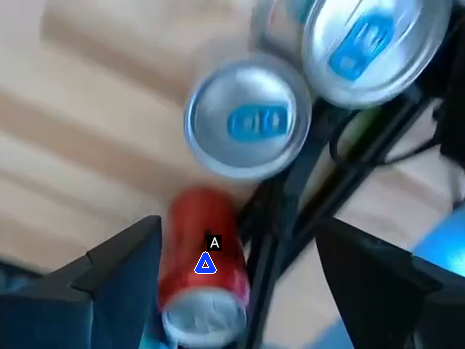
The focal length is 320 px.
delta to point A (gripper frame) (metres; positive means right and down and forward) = -0.01, 0.07, 0.08
